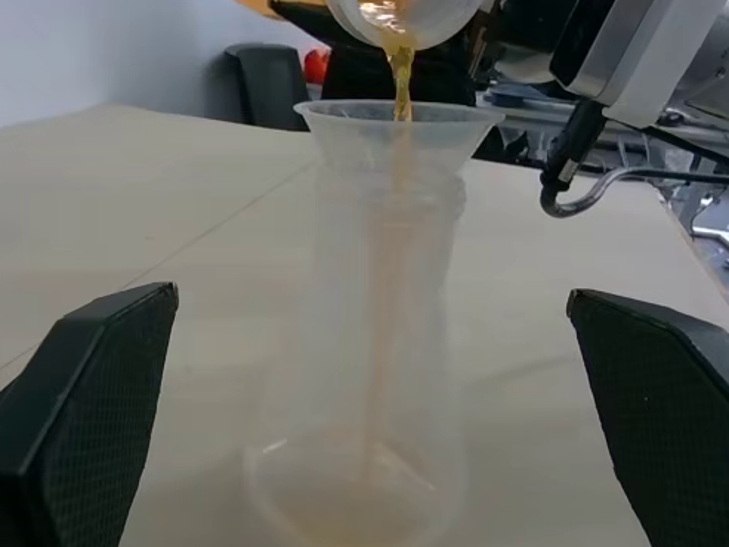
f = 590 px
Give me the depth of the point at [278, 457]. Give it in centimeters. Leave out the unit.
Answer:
25.1
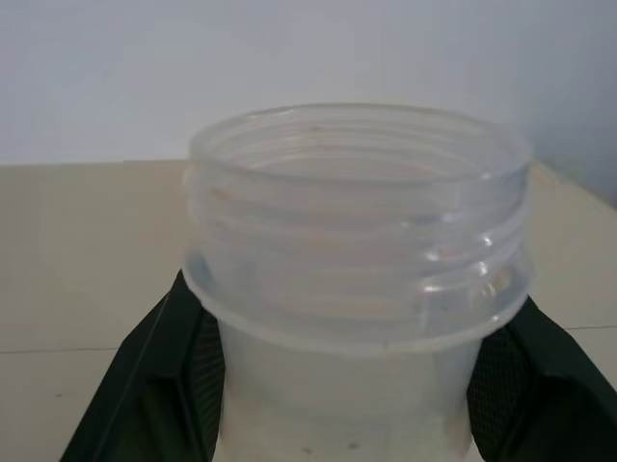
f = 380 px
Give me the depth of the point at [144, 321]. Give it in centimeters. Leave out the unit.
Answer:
6.8
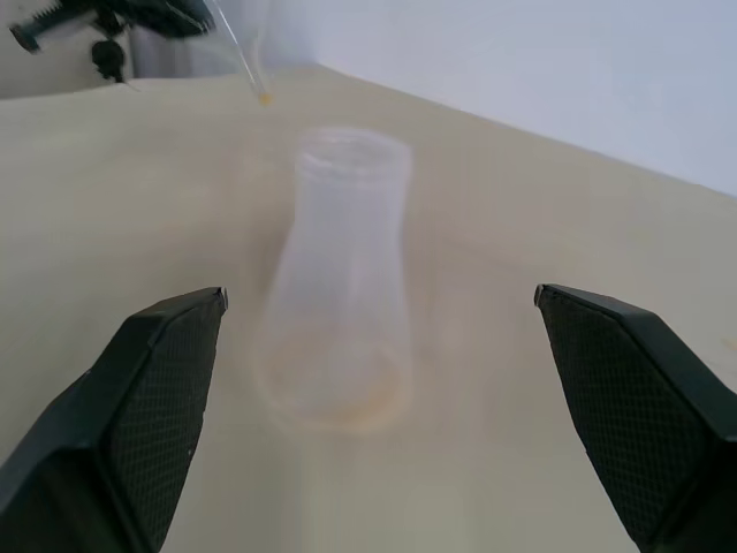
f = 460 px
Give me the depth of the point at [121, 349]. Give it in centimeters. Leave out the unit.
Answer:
6.7
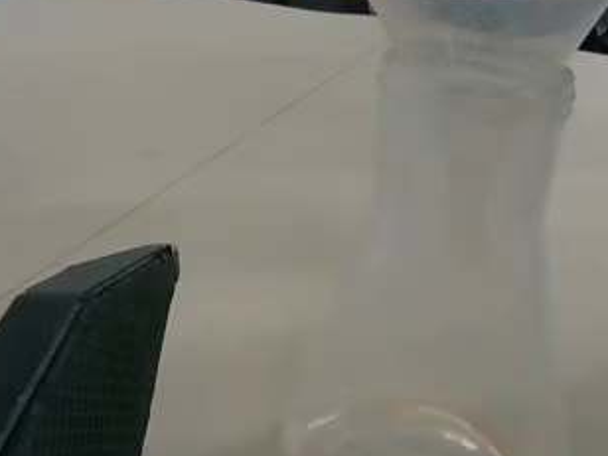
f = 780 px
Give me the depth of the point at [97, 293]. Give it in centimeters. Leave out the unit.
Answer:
7.9
